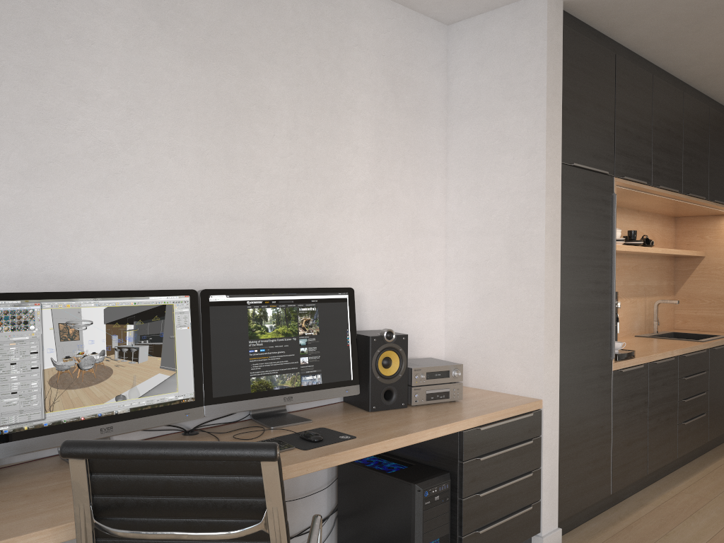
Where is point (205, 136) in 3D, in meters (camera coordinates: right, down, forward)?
(-0.60, -0.52, 2.40)

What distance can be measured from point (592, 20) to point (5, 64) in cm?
280

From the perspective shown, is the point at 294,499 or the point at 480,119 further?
the point at 480,119

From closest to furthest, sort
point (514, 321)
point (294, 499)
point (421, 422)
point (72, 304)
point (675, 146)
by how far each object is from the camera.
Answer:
1. point (72, 304)
2. point (421, 422)
3. point (294, 499)
4. point (514, 321)
5. point (675, 146)

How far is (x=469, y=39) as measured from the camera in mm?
3320

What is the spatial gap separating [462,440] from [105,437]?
1366 mm

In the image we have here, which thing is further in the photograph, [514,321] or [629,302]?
[629,302]

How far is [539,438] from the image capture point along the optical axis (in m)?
2.98

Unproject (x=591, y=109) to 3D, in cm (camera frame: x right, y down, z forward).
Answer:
(121, -86, 332)

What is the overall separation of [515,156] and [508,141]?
0.28 ft

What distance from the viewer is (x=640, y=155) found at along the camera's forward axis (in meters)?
3.76

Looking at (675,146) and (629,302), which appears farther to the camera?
(629,302)

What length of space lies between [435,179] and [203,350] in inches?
65.0

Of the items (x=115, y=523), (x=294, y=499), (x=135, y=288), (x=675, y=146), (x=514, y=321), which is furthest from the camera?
(x=675, y=146)

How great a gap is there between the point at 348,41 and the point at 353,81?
18cm

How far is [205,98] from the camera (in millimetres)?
2398

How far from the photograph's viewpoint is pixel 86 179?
2094 millimetres

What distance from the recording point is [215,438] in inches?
88.5

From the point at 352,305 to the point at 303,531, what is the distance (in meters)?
1.00

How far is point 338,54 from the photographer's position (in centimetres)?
287

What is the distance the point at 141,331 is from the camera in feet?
6.86

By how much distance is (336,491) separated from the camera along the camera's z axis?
9.45 ft

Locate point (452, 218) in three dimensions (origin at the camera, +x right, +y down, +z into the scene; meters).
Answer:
(0.49, -0.29, 3.39)
